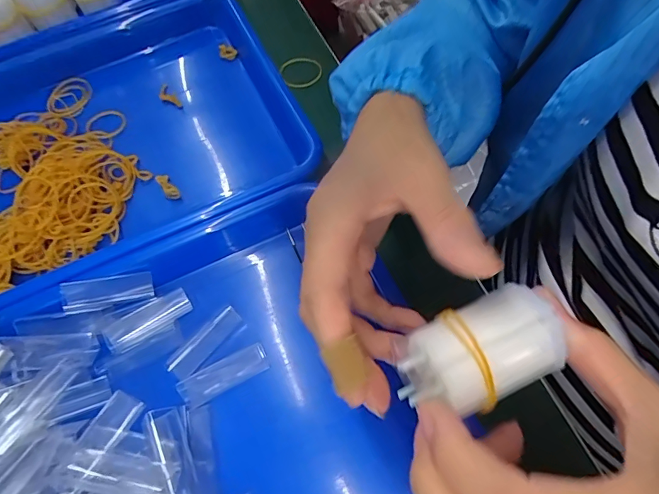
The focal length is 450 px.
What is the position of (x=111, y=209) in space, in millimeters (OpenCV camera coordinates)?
(-167, -29, 341)

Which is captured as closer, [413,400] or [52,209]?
[413,400]

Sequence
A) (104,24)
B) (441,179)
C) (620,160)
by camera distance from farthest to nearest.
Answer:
1. (104,24)
2. (620,160)
3. (441,179)

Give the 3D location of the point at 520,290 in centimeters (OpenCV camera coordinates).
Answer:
(8.0, 1.8, 18.6)

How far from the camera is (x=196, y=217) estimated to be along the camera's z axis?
1.024ft

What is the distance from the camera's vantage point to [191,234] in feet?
0.999

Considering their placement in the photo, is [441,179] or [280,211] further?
[280,211]

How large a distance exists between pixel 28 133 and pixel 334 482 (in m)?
0.355

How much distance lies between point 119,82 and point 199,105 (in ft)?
0.345

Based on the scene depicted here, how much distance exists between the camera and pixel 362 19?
89.7 centimetres

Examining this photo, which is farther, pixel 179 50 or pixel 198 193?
pixel 179 50

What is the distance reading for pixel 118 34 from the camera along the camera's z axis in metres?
0.415

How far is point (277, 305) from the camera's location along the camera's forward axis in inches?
11.89

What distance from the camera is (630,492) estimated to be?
0.443 feet

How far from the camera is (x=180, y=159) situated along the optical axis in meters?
0.365

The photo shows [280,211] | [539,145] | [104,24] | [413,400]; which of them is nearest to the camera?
[413,400]

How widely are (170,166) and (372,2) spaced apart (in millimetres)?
751

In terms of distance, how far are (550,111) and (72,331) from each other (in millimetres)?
310

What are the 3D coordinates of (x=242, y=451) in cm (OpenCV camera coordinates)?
(-5.1, 11.9, 26.0)

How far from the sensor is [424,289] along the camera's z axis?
26.3 cm

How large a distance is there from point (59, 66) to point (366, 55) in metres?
0.308

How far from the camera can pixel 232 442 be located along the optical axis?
0.263m

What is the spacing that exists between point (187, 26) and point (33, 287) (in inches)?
11.10
